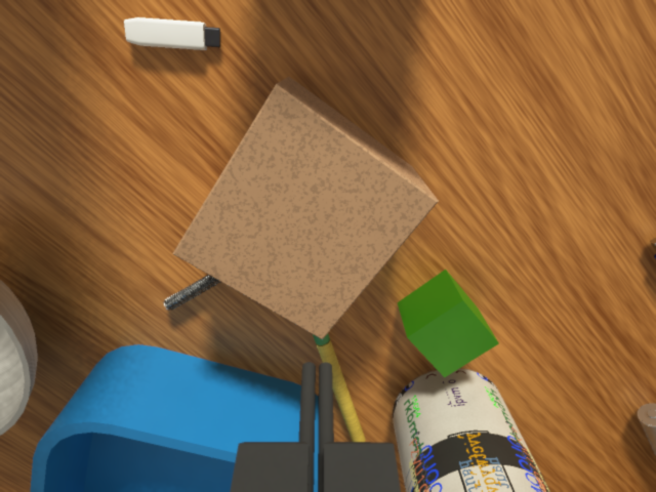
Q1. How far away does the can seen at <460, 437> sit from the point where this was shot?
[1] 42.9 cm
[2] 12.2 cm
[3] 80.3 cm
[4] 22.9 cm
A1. 4

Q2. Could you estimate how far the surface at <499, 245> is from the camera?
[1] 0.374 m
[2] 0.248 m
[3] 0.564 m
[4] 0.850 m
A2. 2

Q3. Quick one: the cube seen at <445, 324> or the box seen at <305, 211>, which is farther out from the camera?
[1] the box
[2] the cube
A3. 2

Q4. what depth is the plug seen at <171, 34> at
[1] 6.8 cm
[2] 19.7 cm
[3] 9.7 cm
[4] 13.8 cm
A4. 2

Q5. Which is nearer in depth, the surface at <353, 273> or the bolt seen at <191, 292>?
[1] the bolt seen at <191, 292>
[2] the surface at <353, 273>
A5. 2

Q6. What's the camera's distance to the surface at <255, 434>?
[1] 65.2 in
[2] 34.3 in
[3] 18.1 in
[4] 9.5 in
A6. 4

